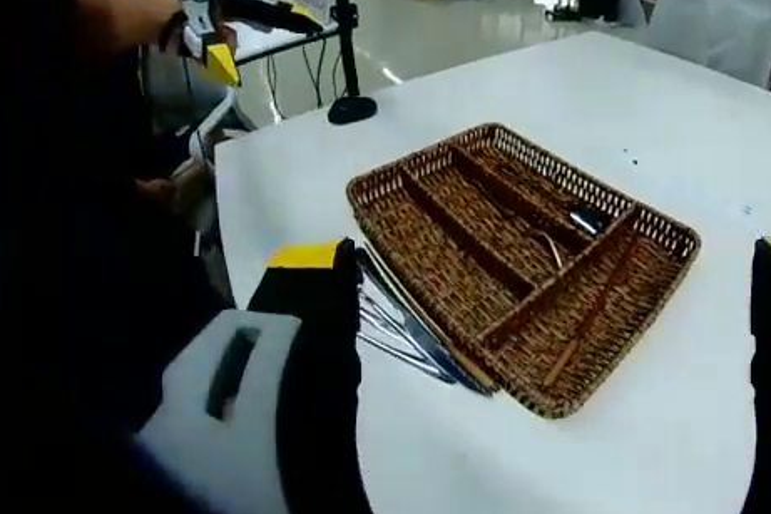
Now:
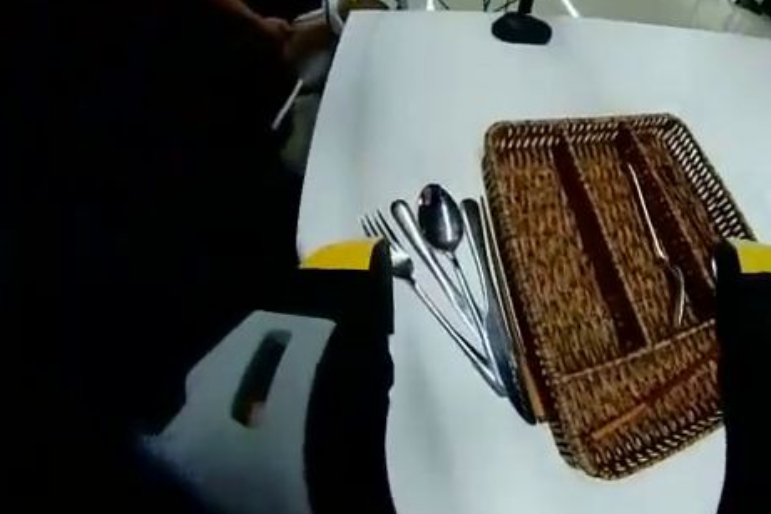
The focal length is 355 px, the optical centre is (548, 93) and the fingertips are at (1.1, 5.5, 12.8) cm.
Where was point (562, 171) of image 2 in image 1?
[418, 200]
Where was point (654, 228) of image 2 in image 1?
[512, 211]
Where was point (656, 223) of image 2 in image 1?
[512, 207]
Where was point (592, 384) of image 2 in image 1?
[519, 343]
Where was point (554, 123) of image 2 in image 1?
[395, 164]
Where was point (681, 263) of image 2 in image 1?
[542, 226]
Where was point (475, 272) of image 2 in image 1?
[384, 298]
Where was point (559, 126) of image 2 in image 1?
[399, 165]
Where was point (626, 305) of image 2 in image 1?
[510, 273]
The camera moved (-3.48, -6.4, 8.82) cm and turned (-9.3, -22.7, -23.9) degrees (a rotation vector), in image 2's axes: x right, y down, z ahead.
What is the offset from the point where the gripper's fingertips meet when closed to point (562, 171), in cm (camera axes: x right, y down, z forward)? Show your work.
Same point in image 1: (418, 200)
Lens distortion: small
With the camera's turn undone = (418, 200) rotated by (9.3, 22.7, 23.9) degrees = (545, 107)
Shift in y = 107 - 171 = -64 px
Pixels from centre = 107 - 93 = 14 px
Depth = (focal length · move down - pixels from centre · move ahead) / shift = (355 · (-6.4) - 14 · 8.82) / (-64) = (-2272 - 123.48) / (-64) = -2395.48 / (-64) = 37.4 cm
Right of the camera = (x - centre x) · depth / focal length = (562 - 548) · 37.4 / 355 = 1.5 cm
Down from the camera = (y - centre y) · depth / focal length = (171 - 93) · 37.4 / 355 = 8.2 cm
From the fingertips = (right, down, depth) - fingertips = (1.5, 8.2, 37.4) - (1.1, 5.5, 12.8) = (0.4, 2.7, 24.6) cm
Between the fingers? no
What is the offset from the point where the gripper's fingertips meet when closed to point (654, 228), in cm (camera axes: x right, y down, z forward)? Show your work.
Same point in image 1: (512, 211)
Lens distortion: too large to triangulate
Depth by eye ≈ 35.4 cm
Right of the camera ≈ 11.6 cm
Down from the camera ≈ 14.6 cm
From the fingertips = (right, down, depth) - fingertips = (11.6, 14.6, 35.4) - (1.1, 5.5, 12.8) = (10.5, 9.1, 22.6) cm
Between the fingers? no
